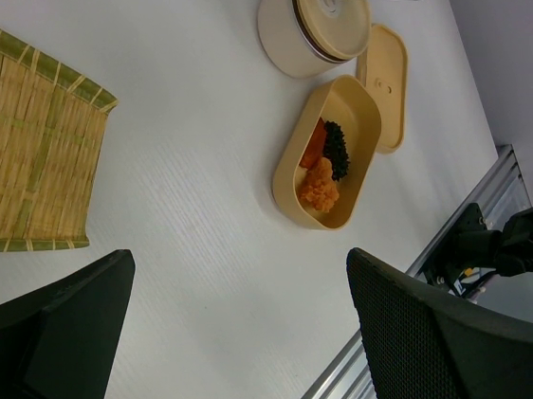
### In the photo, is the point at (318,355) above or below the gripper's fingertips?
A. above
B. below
B. below

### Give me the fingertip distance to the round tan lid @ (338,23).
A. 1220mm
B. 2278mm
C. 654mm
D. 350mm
D. 350mm

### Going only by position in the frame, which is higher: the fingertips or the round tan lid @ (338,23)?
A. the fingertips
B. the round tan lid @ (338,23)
B. the round tan lid @ (338,23)

